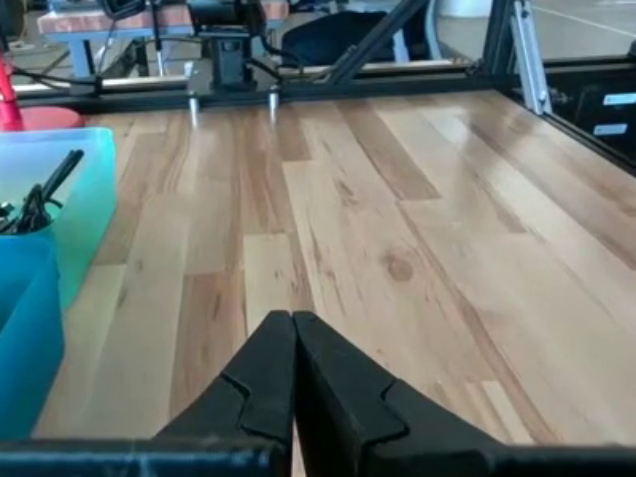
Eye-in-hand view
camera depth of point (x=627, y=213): 0.457 m
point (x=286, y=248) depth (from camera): 0.399 m
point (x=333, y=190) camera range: 0.488 m
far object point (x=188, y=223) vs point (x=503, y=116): point (x=503, y=116)
